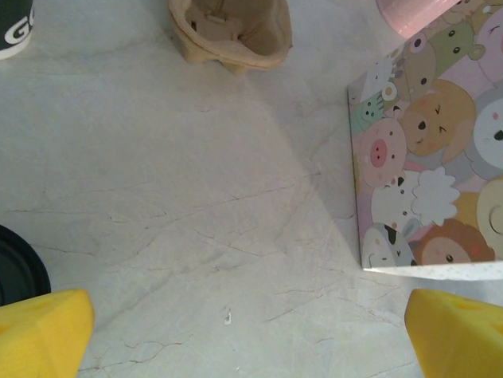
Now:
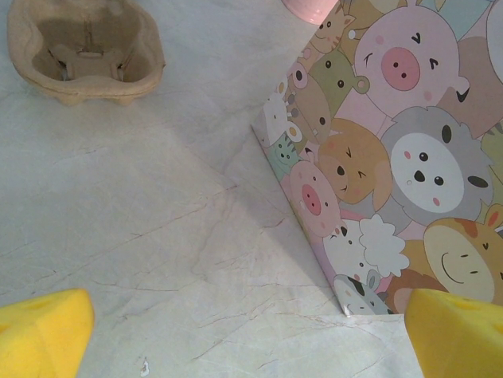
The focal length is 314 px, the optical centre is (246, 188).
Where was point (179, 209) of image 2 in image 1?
[271, 182]
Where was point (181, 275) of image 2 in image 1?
[266, 243]
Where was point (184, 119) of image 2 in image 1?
[284, 100]
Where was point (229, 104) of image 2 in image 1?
[322, 96]
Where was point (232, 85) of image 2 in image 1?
[327, 78]
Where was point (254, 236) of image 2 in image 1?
[329, 223]
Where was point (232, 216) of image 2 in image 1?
[313, 200]
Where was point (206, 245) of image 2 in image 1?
[289, 221]
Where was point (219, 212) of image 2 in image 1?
[303, 194]
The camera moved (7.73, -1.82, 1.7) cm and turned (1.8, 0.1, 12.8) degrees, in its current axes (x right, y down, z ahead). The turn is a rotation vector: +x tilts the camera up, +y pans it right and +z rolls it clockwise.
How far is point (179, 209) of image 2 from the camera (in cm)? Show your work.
Same point in image 1: (271, 182)
Lens distortion: small
Without the rotation = (271, 182) rotated by (-1.8, -0.1, -12.8) degrees = (270, 186)
Parallax in x = 270 - 179 = 91 px
Pixels from centre = 270 - 246 = 24 px
Depth = (focal length · move right - pixels from centre · move ahead) / parallax = (314 · 7.73 - 24 · 1.7) / 91 = (2427.22 - 40.8) / 91 = 2386.42 / 91 = 26.2 cm
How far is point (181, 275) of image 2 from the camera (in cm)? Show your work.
Same point in image 1: (266, 243)
Lens distortion: small
Without the rotation = (266, 243) rotated by (-1.8, -0.1, -12.8) degrees = (278, 247)
Parallax in x = 278 - 181 = 97 px
Pixels from centre = 278 - 246 = 32 px
Depth = (focal length · move right - pixels from centre · move ahead) / parallax = (314 · 7.73 - 32 · 1.7) / 97 = (2427.22 - 54.4) / 97 = 2372.82 / 97 = 24.5 cm
